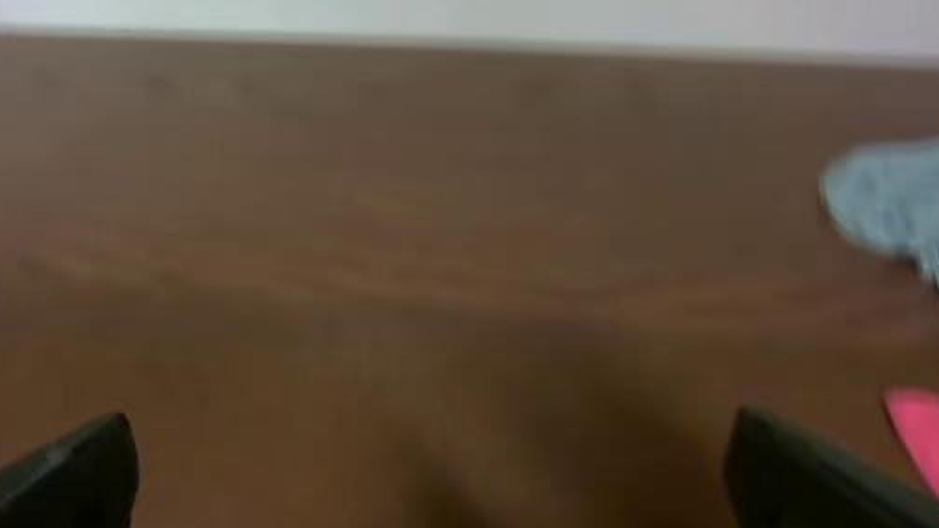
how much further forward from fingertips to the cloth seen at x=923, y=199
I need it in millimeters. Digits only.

271

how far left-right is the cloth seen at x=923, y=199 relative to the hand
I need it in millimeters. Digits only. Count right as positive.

301

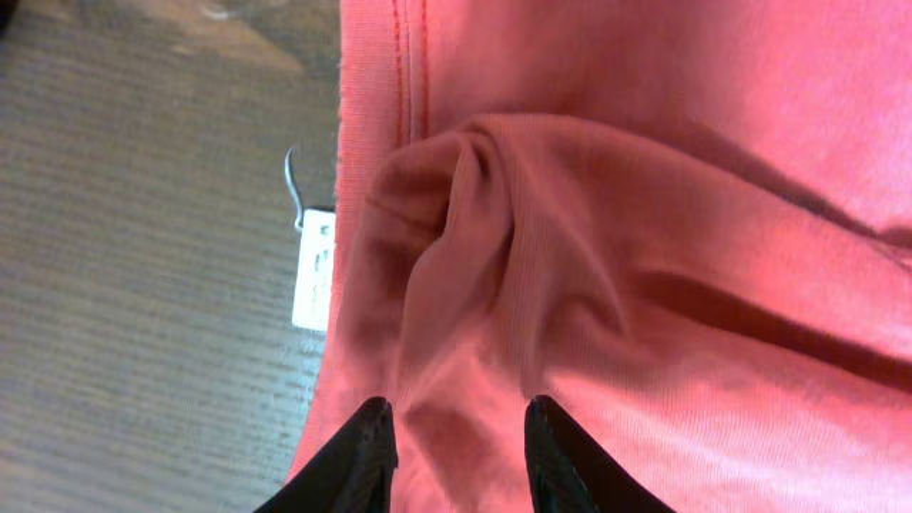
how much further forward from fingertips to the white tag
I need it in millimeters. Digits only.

40

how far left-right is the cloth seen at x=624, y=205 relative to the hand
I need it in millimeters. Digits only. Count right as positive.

40

